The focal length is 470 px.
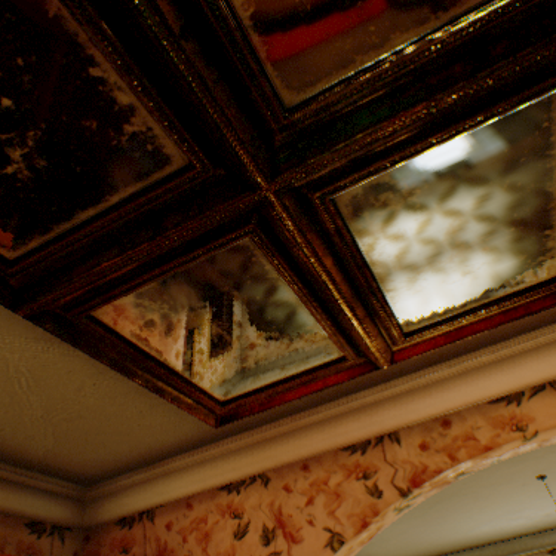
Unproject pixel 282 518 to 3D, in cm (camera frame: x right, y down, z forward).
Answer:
(1, 130, 270)

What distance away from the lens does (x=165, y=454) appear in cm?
302

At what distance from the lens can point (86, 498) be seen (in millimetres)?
3154

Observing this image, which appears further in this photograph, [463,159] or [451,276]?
[451,276]

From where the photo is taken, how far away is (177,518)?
2.93m

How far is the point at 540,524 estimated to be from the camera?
7.58m

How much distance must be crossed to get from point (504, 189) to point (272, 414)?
1.79 metres

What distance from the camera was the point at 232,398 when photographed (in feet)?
8.31

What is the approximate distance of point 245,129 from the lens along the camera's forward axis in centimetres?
123

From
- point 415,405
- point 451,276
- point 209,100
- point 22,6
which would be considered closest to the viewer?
point 22,6

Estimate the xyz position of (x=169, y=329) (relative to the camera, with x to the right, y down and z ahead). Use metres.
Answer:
(-0.45, 0.21, 1.95)

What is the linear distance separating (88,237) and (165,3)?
2.47 ft

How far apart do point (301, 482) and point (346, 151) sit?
80.7 inches

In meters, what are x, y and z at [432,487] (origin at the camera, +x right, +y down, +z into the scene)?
(0.78, 1.08, 2.65)

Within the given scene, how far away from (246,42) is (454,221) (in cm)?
104

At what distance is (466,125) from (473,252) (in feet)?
2.21

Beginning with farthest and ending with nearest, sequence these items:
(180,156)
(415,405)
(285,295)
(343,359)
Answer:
(415,405) > (343,359) > (285,295) > (180,156)

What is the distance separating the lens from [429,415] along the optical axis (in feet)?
8.64

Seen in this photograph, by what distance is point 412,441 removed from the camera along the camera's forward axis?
264 centimetres

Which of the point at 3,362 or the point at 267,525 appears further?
the point at 267,525

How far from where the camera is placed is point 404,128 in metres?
1.32

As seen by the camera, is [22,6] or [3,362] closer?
[22,6]

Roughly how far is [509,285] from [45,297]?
1898 millimetres
